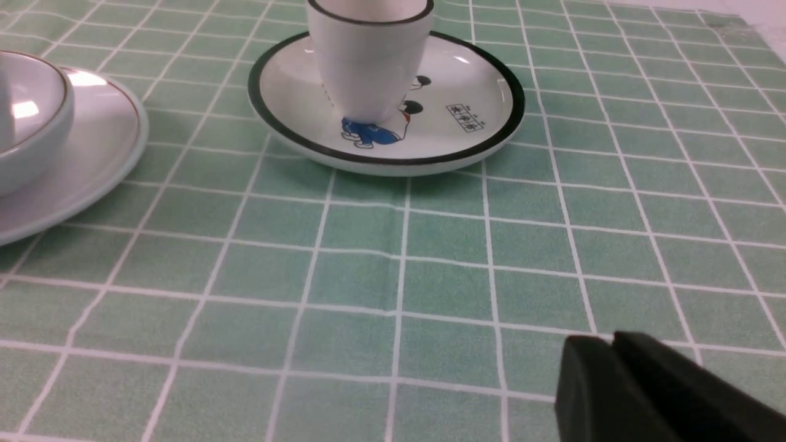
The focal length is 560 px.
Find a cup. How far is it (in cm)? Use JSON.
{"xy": [369, 32], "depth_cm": 31.5}
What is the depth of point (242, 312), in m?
0.27
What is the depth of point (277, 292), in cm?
27.8
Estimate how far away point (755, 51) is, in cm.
51.8
